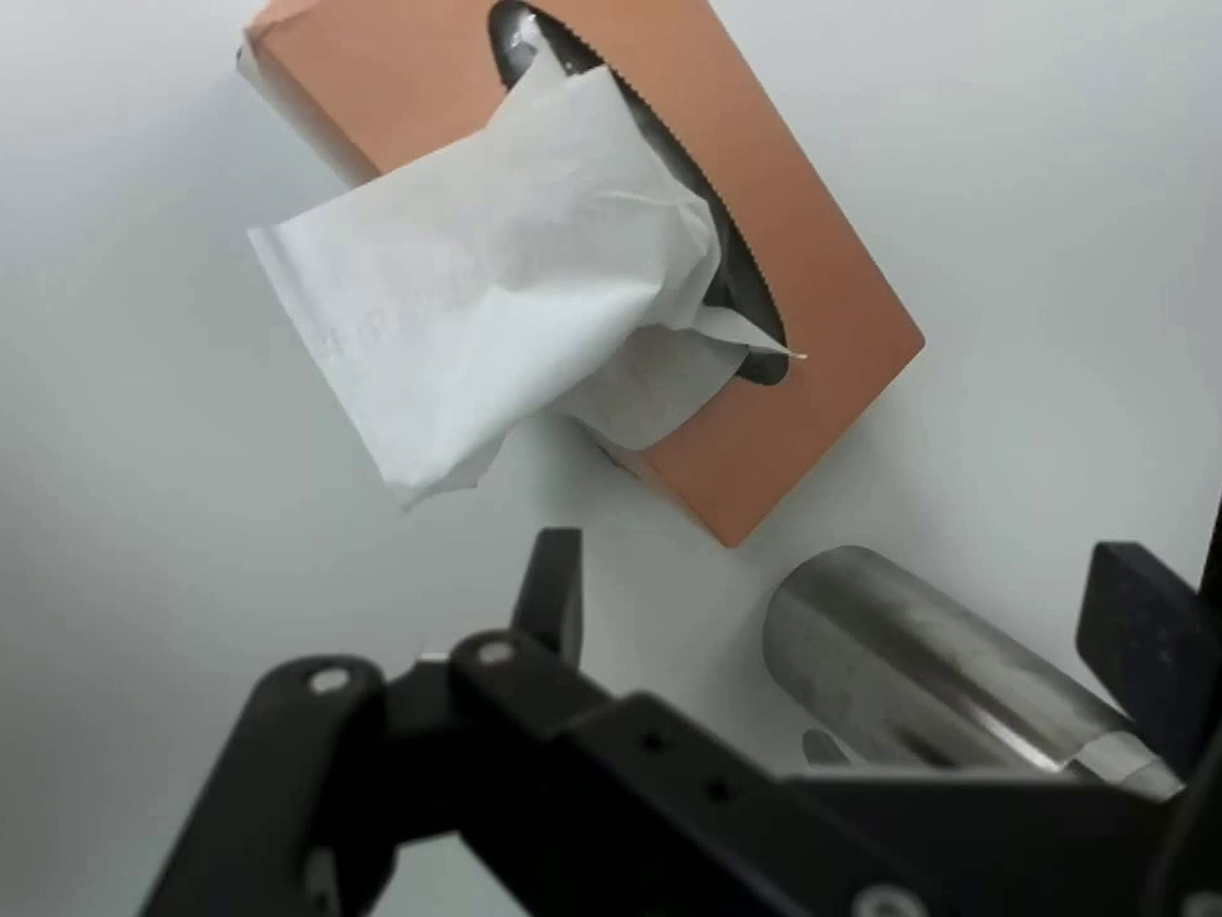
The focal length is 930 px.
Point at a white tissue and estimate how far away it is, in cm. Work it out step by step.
Pixel: (489, 282)
Edge pixels: (342, 406), (685, 188)
Size in pixels = sqrt((685 - 342)^2 + (406 - 188)^2) = 406 px
Physical size: about 10.2 cm
Distance from the camera = focal length * physical size / size in pixels = 930 * 10.2 / 406 = 23.4 cm
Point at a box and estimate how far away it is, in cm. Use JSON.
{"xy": [377, 68], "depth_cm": 26.4}
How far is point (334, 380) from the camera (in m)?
0.22
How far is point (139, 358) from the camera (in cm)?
36.8
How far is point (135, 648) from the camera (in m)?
0.40
